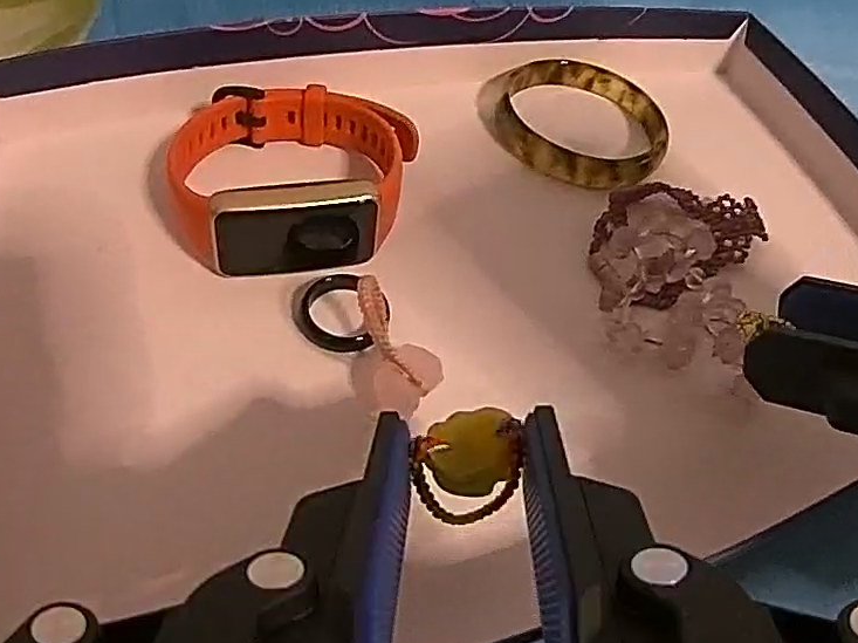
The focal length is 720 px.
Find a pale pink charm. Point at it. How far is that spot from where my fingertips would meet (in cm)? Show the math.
Where the fingertips would meet: pixel (459, 436), depth ≈ 13.1 cm
Pale pink charm: pixel (386, 378), depth ≈ 16.6 cm
Ahead = object depth - fingertip depth = 16.6 - 13.1 = 3.5 cm
Right of the fingertips ≈ -1.7 cm
Down from the fingertips ≈ -0.4 cm
Total distance = √(ahead² + right² + down²) = √(3.5² + (-1.7)² + (-0.4)²) = 3.9 cm
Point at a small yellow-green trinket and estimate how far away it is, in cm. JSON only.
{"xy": [471, 452], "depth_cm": 11.9}
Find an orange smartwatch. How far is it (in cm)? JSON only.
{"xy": [315, 225], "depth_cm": 17.5}
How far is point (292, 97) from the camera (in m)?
0.207
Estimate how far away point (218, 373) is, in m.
0.161
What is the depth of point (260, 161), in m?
0.208
